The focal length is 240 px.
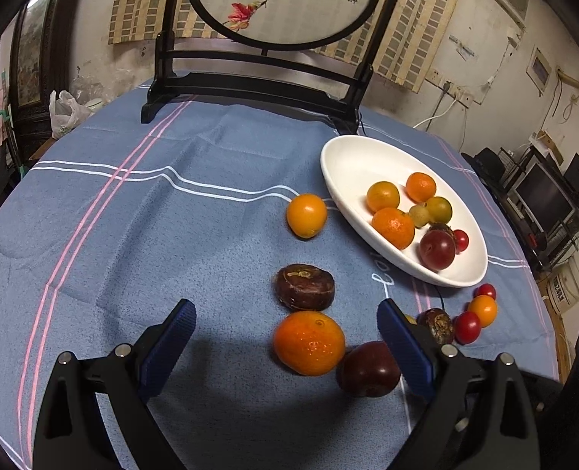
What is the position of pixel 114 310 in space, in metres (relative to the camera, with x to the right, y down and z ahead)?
(-0.113, 0.049, 0.115)

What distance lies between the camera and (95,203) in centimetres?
16.6

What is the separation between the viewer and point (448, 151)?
563 millimetres

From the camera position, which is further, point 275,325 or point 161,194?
point 161,194

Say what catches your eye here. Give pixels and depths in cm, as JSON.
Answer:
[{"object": "dark plum", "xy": [368, 368], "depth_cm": 11.5}, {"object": "orange mandarin", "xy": [308, 342], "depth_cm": 11.7}, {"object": "black wooden stand", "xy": [251, 87], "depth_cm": 33.6}, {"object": "white oval dish", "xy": [350, 163], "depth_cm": 29.7}, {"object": "brown chestnut-like fruit", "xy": [305, 286], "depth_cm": 14.7}]

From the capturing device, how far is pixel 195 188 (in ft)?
0.693

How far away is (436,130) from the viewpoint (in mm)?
1002

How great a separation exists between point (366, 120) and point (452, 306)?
45.3 centimetres

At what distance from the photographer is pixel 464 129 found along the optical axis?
3.166ft

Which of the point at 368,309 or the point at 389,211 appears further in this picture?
the point at 389,211

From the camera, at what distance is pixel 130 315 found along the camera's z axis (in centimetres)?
12.0

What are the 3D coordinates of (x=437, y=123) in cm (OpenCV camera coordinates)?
(79.8, -60.2, 97.4)

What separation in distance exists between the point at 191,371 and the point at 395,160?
1.229 feet

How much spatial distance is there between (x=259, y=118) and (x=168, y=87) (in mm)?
180

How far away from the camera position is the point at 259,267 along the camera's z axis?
0.573ft

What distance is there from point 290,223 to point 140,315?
0.138 m

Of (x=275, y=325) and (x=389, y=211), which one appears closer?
(x=275, y=325)

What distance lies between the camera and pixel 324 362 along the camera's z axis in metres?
0.114
